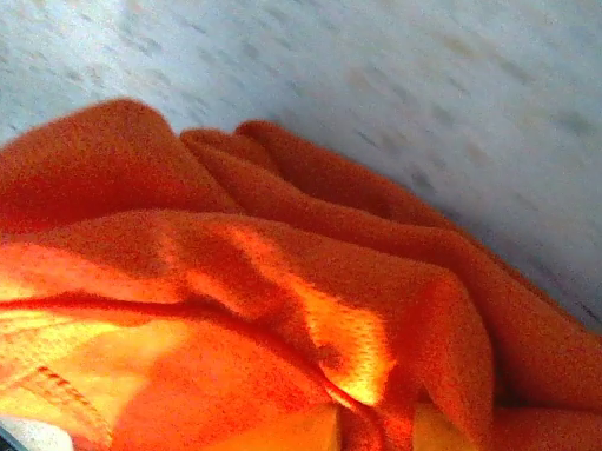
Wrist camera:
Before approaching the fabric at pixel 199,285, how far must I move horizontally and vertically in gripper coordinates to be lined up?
Left 1.3 inches, then up 1.2 inches.

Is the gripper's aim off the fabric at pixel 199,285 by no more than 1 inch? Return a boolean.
False

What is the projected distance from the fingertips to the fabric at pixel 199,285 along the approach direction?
Approx. 0.2 inches.

